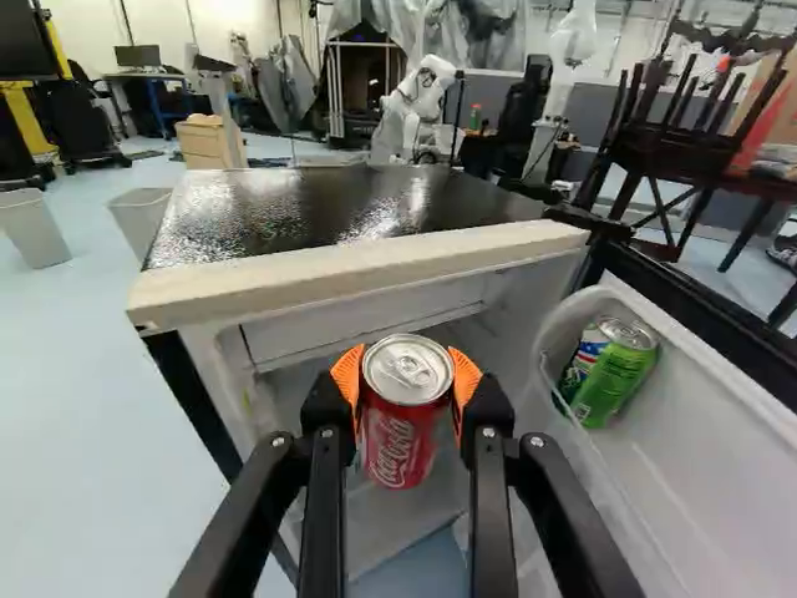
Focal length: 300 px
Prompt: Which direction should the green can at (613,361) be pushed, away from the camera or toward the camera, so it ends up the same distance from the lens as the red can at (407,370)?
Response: Toward the camera.

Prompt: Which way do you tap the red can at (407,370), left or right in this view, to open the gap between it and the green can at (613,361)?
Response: Left.

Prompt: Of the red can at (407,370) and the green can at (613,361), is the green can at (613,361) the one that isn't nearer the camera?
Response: Yes.

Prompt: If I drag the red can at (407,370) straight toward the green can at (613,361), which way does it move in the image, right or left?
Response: Right.

